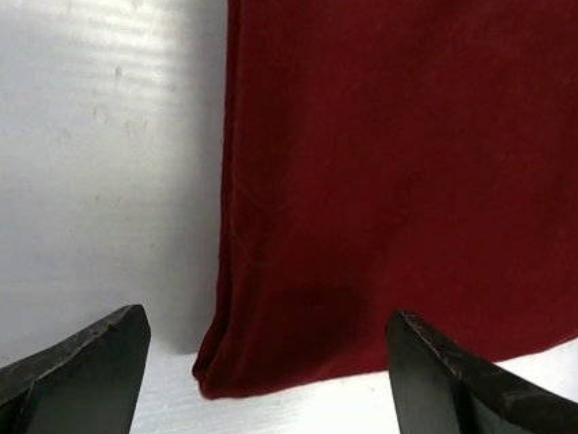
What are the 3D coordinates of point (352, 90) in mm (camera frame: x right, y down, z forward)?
(19, -38, 167)

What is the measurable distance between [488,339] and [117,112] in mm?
165

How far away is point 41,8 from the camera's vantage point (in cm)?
13.3

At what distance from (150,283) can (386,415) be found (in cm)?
11.7

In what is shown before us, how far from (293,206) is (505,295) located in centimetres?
10.3

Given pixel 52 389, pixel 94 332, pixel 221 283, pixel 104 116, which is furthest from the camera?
pixel 221 283

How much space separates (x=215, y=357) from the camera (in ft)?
0.55

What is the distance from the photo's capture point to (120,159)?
0.489 feet

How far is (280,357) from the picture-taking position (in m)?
0.17

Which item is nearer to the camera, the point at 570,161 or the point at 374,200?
the point at 374,200

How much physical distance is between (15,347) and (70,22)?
90 mm

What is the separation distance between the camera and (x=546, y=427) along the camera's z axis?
66mm

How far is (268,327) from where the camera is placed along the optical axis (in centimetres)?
17.1

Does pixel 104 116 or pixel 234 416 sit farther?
pixel 234 416

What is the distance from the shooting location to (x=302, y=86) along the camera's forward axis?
0.517 ft

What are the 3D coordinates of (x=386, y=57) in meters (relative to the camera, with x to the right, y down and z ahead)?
(0.030, -0.049, 0.169)

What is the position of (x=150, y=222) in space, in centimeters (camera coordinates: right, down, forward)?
(-4.1, 0.2, 15.6)

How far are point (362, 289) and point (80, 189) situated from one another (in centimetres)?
9.6

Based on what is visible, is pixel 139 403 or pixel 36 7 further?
pixel 139 403

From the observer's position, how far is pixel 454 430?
0.281ft

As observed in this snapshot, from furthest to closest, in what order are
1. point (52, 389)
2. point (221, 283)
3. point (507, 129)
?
point (507, 129) > point (221, 283) > point (52, 389)

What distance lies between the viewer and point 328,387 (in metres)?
0.20

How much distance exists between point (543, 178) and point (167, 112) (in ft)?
0.47
